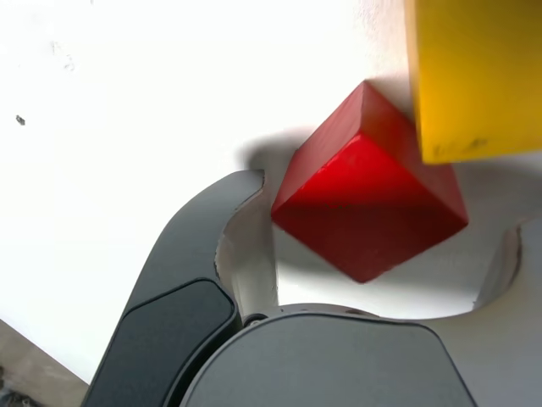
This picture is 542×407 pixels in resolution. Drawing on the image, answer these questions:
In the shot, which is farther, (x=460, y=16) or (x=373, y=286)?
(x=373, y=286)

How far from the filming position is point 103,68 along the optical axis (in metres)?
0.132

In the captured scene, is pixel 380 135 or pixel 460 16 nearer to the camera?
pixel 460 16

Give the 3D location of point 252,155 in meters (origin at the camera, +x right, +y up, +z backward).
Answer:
(-0.007, 0.020, -0.139)

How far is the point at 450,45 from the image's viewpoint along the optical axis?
0.065 metres

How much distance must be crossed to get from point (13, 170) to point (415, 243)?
212mm

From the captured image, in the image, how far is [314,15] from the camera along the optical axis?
10.1cm

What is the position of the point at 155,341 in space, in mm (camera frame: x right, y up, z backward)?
(-22, -26, -63)

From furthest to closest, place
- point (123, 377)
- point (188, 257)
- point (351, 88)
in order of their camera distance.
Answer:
point (351, 88) → point (188, 257) → point (123, 377)

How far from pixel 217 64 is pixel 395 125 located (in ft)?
0.216

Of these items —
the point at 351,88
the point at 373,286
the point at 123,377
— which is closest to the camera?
the point at 123,377

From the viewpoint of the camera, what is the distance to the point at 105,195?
0.180 m

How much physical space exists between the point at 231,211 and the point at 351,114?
4.4 cm

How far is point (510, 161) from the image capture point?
0.113 meters

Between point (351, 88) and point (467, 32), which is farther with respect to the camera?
point (351, 88)

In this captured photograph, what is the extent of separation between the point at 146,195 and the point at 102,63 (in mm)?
66

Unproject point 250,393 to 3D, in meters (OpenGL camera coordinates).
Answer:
(-0.003, -0.029, -0.051)

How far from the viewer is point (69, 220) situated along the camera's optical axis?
203 millimetres

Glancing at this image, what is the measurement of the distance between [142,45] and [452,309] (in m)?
0.185

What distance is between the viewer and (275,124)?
128 millimetres

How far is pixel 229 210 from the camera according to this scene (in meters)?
0.093

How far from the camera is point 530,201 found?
0.120 metres
